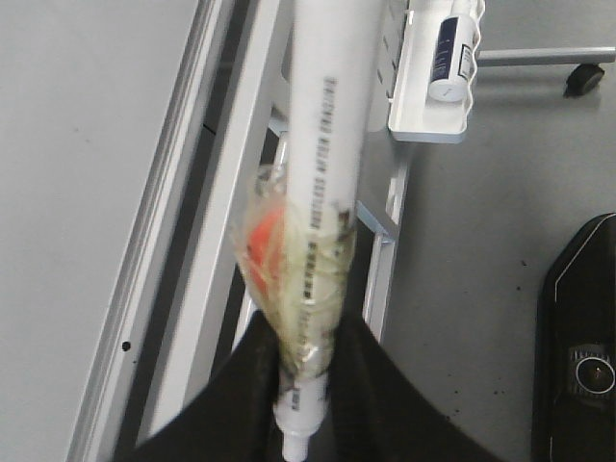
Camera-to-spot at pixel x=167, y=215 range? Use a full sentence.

The camera's distance to the spot at pixel x=167, y=215 comes out to 7.7 inches.

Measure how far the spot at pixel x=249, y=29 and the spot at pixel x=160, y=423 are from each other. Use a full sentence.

Measured point to point, the spot at pixel x=249, y=29 and the spot at pixel x=160, y=423 are 7.8 inches apart.

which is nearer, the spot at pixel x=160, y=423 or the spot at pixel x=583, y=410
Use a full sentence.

Between the spot at pixel x=160, y=423 and the spot at pixel x=583, y=410, the lens is nearest to the spot at pixel x=160, y=423.

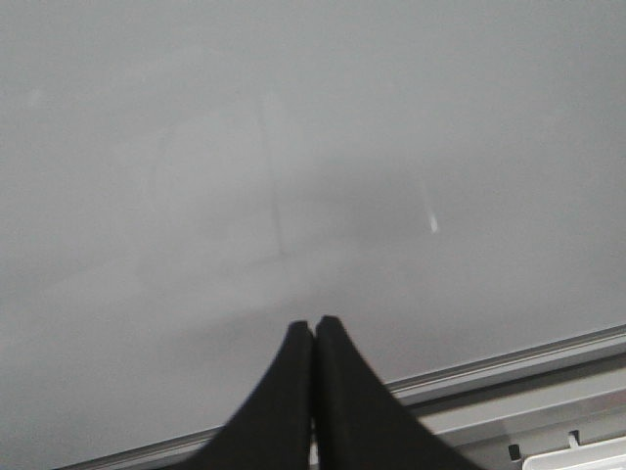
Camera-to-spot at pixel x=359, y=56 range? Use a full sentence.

The camera's distance to the spot at pixel x=359, y=56 comes out to 7.3 inches.

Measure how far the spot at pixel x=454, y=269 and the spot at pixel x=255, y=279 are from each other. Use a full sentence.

Measured point to point, the spot at pixel x=454, y=269 and the spot at pixel x=255, y=279 are 3.8 inches apart.

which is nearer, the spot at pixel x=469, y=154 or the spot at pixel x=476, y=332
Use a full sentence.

Between the spot at pixel x=469, y=154 and the spot at pixel x=476, y=332, the lens is nearest to the spot at pixel x=469, y=154.

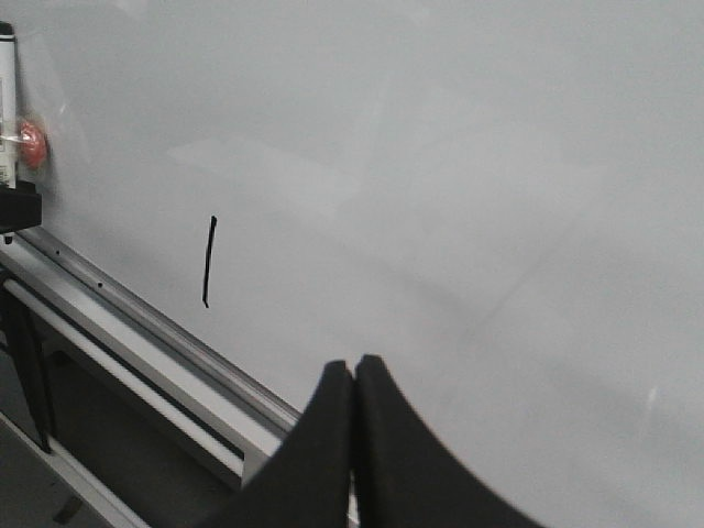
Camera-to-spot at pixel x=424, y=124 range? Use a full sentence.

The camera's distance to the spot at pixel x=424, y=124 comes out to 7.8 inches.

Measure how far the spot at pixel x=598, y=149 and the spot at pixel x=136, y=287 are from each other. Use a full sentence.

Measured point to point, the spot at pixel x=598, y=149 and the spot at pixel x=136, y=287 are 11.8 inches apart.

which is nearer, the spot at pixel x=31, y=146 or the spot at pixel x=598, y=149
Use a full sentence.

Between the spot at pixel x=31, y=146 and the spot at pixel x=598, y=149, the lens is nearest to the spot at pixel x=598, y=149.

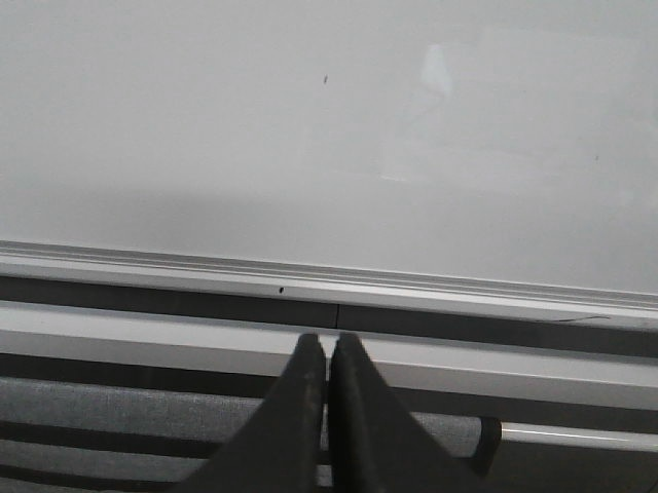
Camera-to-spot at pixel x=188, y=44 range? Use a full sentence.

The camera's distance to the spot at pixel x=188, y=44 comes out to 7.0 inches.

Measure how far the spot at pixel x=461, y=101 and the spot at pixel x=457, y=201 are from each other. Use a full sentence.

Measured point to point, the spot at pixel x=461, y=101 and the spot at pixel x=457, y=201 are 1.7 inches apart.

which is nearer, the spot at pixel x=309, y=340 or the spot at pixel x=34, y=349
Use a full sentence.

Between the spot at pixel x=309, y=340 and the spot at pixel x=34, y=349, the lens is nearest to the spot at pixel x=309, y=340.

